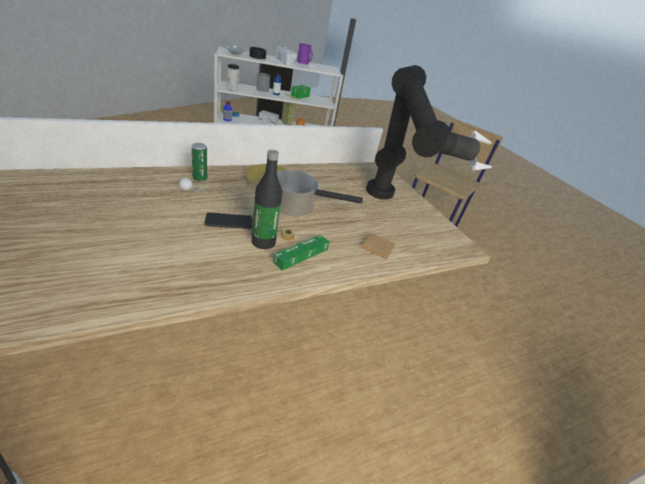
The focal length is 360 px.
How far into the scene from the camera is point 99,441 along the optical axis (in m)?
1.389

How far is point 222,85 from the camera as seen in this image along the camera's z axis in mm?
2409

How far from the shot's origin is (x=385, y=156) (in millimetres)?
1380

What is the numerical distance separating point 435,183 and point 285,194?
6.171ft

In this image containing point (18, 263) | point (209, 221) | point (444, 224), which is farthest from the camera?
point (444, 224)

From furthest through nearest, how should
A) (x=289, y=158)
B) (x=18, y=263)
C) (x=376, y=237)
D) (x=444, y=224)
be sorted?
(x=289, y=158) > (x=444, y=224) > (x=376, y=237) > (x=18, y=263)

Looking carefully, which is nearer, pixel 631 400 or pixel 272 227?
pixel 272 227

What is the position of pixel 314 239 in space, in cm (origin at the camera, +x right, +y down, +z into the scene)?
(-2.4, -0.6, 111.4)

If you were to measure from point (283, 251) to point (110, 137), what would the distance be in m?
0.836

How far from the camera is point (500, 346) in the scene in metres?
2.168

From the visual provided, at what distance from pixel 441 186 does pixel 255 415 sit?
2.065 m

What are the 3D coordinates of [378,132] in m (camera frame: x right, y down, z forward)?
(0.281, -0.548, 1.789)

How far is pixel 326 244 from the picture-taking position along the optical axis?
111.7 centimetres

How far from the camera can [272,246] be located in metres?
1.095

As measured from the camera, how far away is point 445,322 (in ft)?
7.370

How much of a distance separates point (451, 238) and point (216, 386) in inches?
48.43

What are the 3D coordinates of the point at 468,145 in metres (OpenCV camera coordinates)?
(0.465, -0.306, 1.132)

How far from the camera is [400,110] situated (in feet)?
4.234

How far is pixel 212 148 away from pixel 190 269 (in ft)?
2.351

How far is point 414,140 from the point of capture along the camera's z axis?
1091 millimetres

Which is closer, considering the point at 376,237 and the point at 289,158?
the point at 376,237

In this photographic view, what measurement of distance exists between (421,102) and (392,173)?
0.339 m
